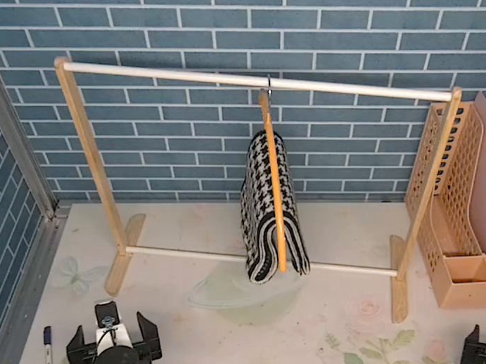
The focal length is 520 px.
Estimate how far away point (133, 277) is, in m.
1.097
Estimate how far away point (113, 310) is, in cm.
76.6
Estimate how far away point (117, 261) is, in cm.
112.2
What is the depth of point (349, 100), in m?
1.058
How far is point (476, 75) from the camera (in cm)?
101.4
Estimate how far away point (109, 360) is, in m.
0.703
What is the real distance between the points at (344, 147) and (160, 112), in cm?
40.3
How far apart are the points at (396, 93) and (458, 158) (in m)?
0.420
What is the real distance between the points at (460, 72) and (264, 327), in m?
0.628
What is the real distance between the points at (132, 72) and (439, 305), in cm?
71.9
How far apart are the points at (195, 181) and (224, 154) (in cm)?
11.7
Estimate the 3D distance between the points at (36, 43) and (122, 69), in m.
0.301
